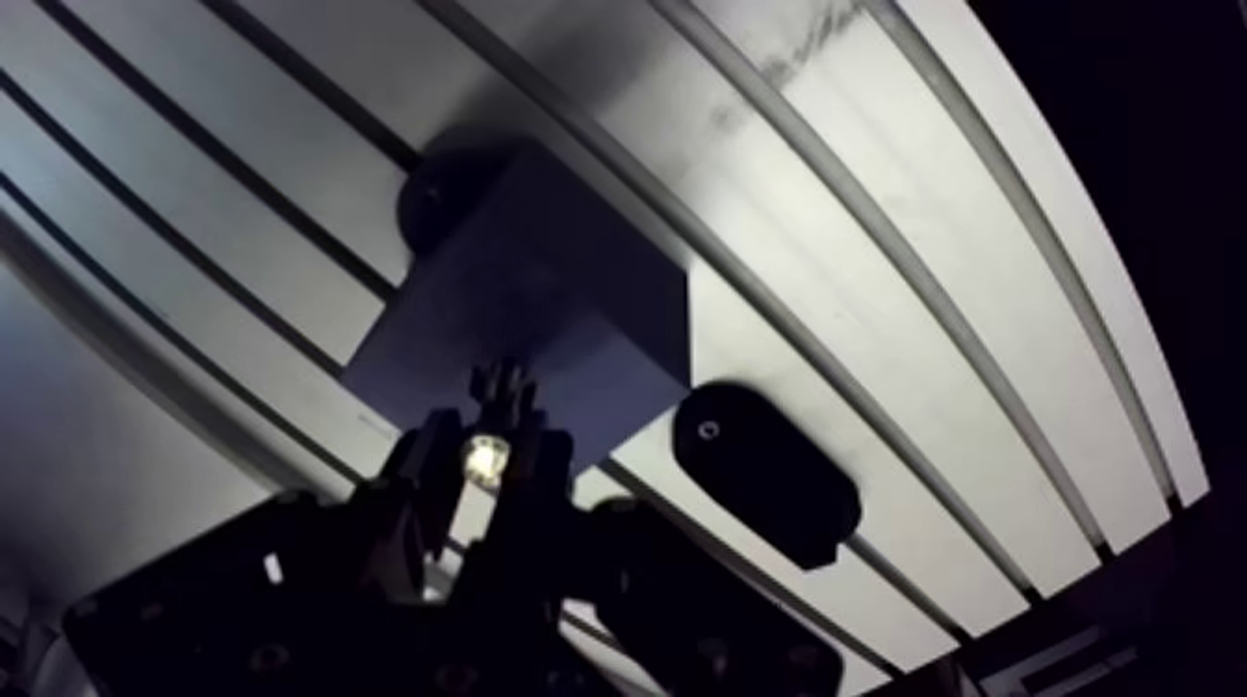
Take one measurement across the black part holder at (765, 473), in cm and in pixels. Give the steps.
Physical size ≈ 4.6 cm
Edges: (729, 513), (804, 431)
Apparent size = √((804 − 729)² + (513 − 431)²) = 111 px
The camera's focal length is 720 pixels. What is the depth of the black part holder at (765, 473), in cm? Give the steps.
Depth = focal length × physical size / apparent size = 720 × 4.6 / 111 = 29.8 cm
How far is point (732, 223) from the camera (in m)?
0.238
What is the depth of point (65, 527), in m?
0.371
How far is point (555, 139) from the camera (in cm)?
22.6
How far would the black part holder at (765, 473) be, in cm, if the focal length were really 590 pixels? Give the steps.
Depth = focal length × physical size / apparent size = 590 × 4.6 / 111 = 24.5 cm
